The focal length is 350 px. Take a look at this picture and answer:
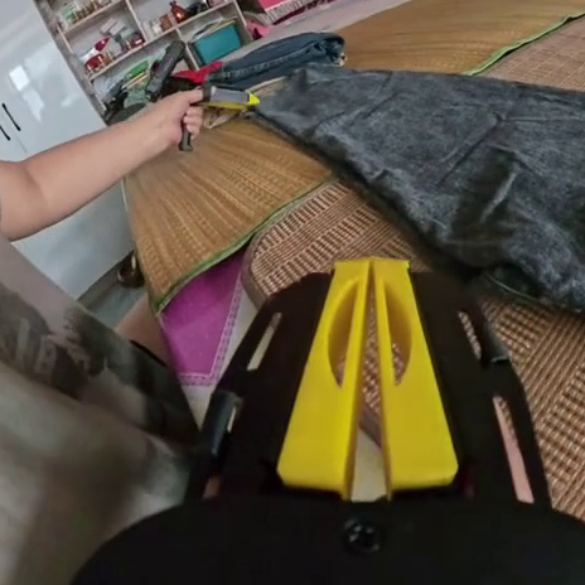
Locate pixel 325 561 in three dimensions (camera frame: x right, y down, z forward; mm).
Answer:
(3, 41, 46)

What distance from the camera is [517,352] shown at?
25.8cm

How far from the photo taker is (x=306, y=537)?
4.9 cm

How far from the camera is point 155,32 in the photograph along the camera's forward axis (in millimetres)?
2368

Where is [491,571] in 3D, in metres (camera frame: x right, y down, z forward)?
(0.026, 0.043, 0.038)

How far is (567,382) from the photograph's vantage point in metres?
0.220

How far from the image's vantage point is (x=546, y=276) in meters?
0.233

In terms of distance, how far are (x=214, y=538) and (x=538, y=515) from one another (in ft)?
0.171

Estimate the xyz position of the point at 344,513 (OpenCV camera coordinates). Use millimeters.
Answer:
(7, 36, 51)

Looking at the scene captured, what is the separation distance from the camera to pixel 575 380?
0.713ft

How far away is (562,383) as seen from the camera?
0.222 metres

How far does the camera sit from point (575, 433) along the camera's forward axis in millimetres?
198

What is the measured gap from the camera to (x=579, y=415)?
0.664 feet
